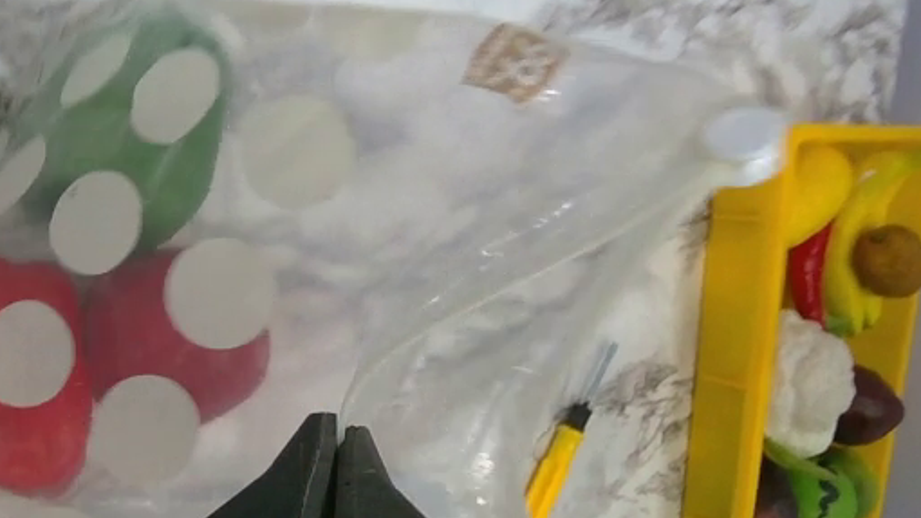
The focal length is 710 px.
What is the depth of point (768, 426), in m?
0.53
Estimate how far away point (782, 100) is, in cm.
55.6
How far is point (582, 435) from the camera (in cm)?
47.9
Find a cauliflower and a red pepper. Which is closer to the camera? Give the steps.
Cauliflower: at (815, 390), depth ~ 51.1 cm
Red pepper: at (806, 259), depth ~ 58.7 cm
Compare the depths: 51.1 < 58.7
Answer: cauliflower
